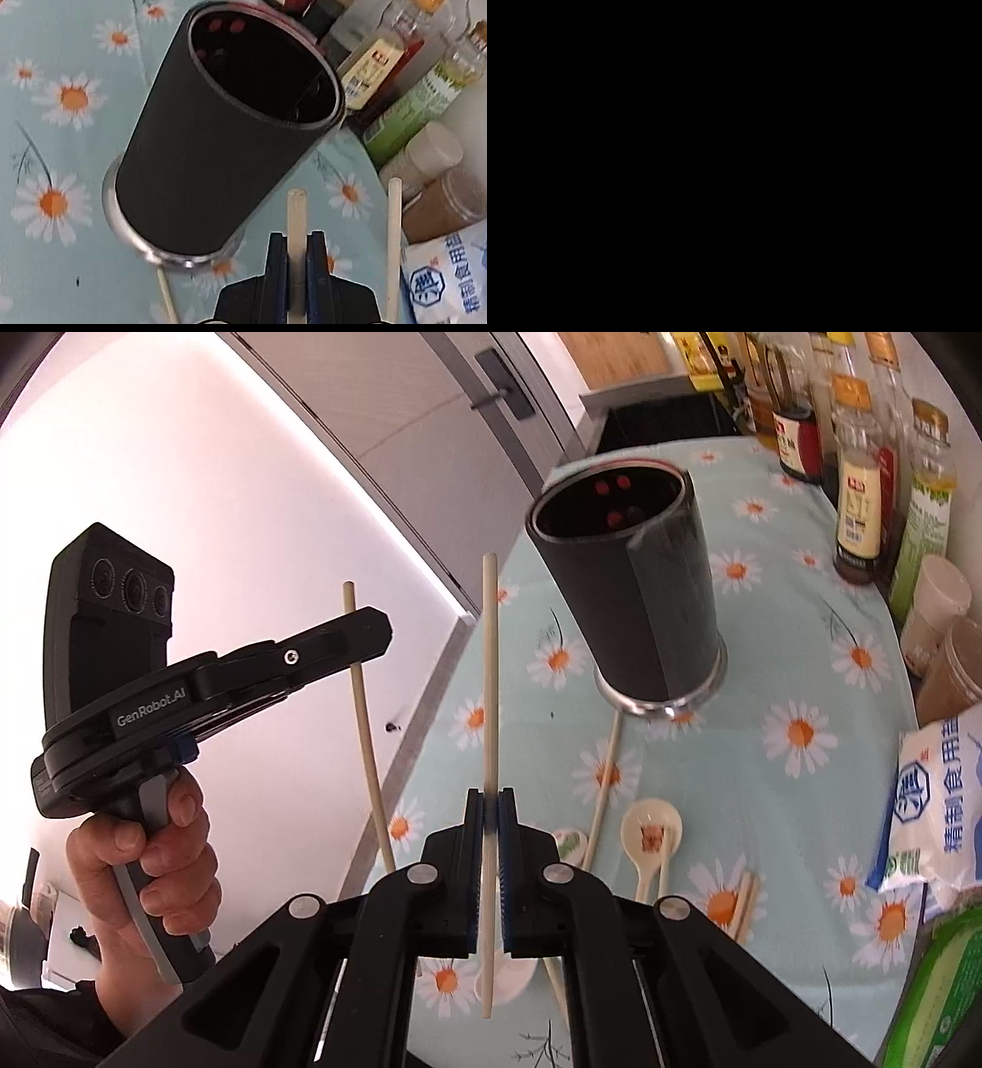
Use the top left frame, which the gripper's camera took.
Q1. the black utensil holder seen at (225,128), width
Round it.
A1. approximately 10 centimeters

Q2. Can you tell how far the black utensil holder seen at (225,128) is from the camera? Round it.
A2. approximately 23 centimeters

